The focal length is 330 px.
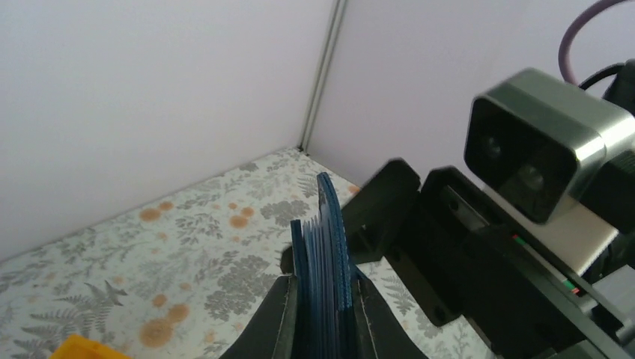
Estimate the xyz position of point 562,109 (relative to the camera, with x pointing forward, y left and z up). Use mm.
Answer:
(102, -78, 22)

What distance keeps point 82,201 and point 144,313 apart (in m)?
0.238

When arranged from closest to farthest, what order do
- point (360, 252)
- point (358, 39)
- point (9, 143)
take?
point (360, 252)
point (9, 143)
point (358, 39)

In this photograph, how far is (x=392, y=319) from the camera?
6.8cm

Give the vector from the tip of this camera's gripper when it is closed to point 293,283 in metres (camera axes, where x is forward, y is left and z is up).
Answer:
(-0.010, 0.008, 0.007)

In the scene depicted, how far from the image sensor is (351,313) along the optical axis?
0.236ft

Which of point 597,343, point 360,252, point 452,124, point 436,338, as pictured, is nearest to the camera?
point 597,343

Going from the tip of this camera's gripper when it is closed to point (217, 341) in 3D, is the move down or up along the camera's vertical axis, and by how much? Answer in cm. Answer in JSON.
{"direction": "down", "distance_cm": 21.5}

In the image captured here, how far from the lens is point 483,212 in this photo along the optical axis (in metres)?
0.155

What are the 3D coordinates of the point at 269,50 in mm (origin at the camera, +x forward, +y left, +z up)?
(765, 116, 303)

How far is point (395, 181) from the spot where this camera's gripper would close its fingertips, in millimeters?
83

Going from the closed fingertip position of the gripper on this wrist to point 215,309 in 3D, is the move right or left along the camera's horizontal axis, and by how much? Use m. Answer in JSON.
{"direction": "left", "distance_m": 0.173}

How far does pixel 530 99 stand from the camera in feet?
0.354

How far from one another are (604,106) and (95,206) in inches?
28.05

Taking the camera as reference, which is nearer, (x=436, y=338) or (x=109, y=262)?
(x=109, y=262)

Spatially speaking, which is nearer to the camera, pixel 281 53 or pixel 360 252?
pixel 360 252

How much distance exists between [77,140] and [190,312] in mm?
329

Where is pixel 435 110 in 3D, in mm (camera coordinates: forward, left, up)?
(841, -303, 178)

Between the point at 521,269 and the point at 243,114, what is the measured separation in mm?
752

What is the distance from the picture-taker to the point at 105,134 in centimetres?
54.6

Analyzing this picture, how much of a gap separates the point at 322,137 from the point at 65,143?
70.0cm

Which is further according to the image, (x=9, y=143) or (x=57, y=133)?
(x=57, y=133)

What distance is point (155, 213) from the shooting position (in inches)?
26.52

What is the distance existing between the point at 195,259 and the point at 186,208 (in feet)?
0.492

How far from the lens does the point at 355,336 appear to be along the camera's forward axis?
60mm

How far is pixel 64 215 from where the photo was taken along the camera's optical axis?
55.7 centimetres

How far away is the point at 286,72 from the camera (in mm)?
855
